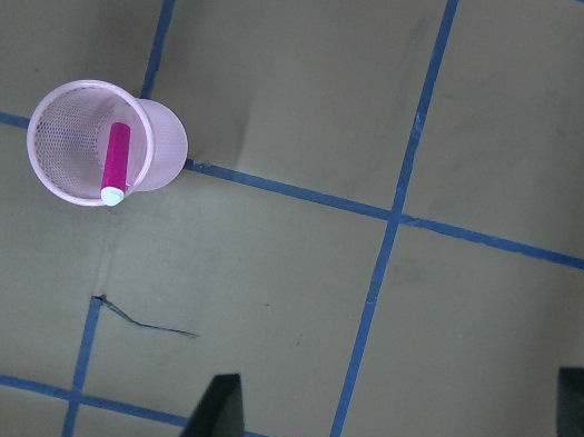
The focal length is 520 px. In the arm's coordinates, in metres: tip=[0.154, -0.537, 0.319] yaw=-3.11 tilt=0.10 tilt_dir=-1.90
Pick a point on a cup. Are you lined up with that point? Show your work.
Cup: pixel (89, 140)
Spot straight below the gripper: (360, 252)
Gap right in the picture ≈ -0.235 m
Gap up in the picture ≈ 0.105 m
Picture right, in the arm's axes = (cos(yaw), sin(yaw)) = (cos(-3.11), sin(-3.11)) = (-1.000, -0.032)
Picture up, in the arm's axes = (-sin(yaw), cos(yaw)) = (0.032, -1.000)
Move = gap right × picture right + gap up × picture up = -0.235 × (-1.000, -0.032) + 0.105 × (0.032, -1.000) = (0.238, -0.097) m
Goal = tip + move = (0.154, -0.537) + (0.238, -0.097) = (0.392, -0.634) m
Length of the move = √(0.238² + (-0.097)²) = 0.257 m
Lined up (within 0.02 m)? 0.257 ≥ 0.02, so no
